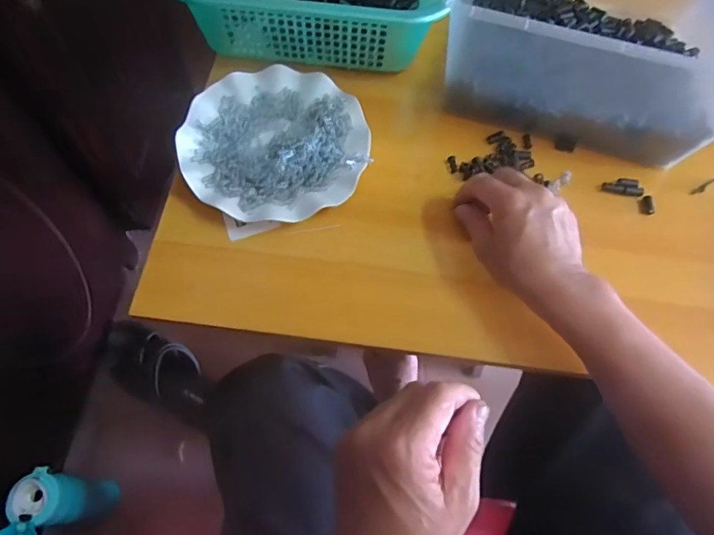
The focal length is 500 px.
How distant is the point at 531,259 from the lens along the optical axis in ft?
1.282

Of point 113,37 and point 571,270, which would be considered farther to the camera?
point 113,37

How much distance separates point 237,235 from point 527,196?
0.260 m

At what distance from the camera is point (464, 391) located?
0.316 meters

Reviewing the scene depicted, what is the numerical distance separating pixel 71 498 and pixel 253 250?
467mm

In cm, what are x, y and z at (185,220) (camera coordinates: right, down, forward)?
(-16.2, -4.4, 46.2)

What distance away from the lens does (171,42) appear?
90.0cm

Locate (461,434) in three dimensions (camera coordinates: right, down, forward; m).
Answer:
(0.064, 0.103, 0.310)

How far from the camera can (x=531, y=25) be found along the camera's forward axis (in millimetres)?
389

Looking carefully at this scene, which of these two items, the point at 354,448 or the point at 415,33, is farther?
the point at 415,33

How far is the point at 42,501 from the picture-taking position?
634mm

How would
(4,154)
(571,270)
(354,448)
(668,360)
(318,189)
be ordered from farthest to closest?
1. (4,154)
2. (318,189)
3. (571,270)
4. (668,360)
5. (354,448)

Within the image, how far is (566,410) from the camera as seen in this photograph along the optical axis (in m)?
0.572

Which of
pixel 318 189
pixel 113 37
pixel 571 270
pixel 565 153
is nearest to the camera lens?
pixel 571 270

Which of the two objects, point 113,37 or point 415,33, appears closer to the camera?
point 415,33

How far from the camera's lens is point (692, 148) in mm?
478

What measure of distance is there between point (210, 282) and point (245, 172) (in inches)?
4.29

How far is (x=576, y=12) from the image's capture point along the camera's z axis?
58.5cm

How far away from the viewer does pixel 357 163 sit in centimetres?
47.5

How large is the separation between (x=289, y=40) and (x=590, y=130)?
0.320 metres

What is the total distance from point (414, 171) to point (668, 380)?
27.6 cm

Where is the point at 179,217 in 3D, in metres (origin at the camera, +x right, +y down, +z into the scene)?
(-0.168, -0.048, 0.462)

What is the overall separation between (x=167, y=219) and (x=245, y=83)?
16.8 centimetres
